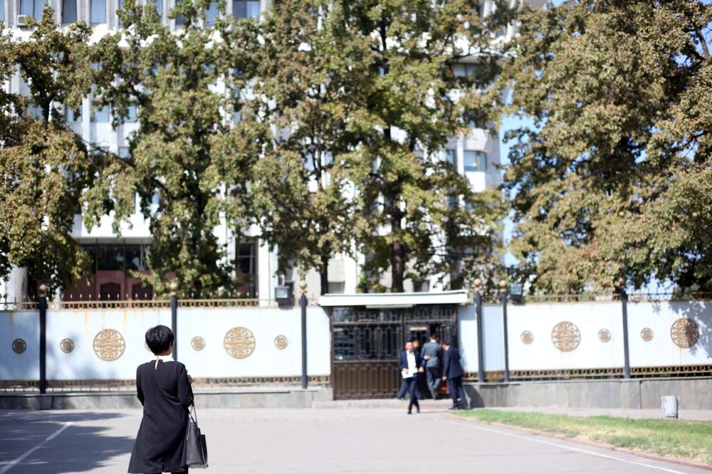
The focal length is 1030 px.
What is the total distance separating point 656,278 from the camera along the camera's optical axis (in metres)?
28.9

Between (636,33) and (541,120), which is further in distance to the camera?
(541,120)

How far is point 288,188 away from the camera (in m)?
30.0

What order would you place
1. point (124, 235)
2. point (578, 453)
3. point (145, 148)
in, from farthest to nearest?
point (124, 235), point (145, 148), point (578, 453)

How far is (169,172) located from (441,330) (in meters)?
10.1

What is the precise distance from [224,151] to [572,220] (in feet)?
35.0

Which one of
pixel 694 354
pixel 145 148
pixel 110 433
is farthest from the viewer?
pixel 145 148

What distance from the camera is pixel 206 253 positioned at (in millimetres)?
32844

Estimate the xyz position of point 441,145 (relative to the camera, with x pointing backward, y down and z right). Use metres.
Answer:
(-31.89, -2.83, 2.66)

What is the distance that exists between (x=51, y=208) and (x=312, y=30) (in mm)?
9449

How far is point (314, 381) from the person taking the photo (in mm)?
24844

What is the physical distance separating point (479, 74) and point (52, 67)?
13.7 meters

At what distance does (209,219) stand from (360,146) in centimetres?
503

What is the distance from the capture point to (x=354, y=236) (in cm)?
3088

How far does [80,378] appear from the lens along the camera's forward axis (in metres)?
24.5

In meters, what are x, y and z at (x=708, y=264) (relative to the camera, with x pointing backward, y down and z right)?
(-26.73, 0.71, 9.16)

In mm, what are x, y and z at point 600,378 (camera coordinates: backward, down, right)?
(-25562, 3526, 6070)

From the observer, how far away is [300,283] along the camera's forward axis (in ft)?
83.6

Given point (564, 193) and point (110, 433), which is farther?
point (564, 193)

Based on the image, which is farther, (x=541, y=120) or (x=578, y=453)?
(x=541, y=120)

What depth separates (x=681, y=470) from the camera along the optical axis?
40.3 ft

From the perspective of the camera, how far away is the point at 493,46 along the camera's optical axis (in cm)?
3406

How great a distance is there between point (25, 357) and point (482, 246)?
15.2 meters
